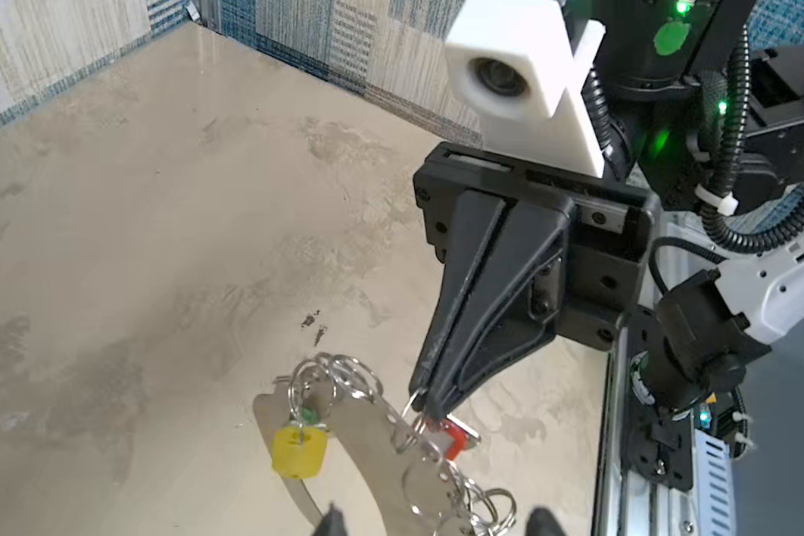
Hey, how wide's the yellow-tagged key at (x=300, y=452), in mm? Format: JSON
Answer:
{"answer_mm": 23}
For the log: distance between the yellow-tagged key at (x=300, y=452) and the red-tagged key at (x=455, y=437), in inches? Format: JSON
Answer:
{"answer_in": 2.9}
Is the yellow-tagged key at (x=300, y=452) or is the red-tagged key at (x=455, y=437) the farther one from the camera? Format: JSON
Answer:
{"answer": "yellow-tagged key"}
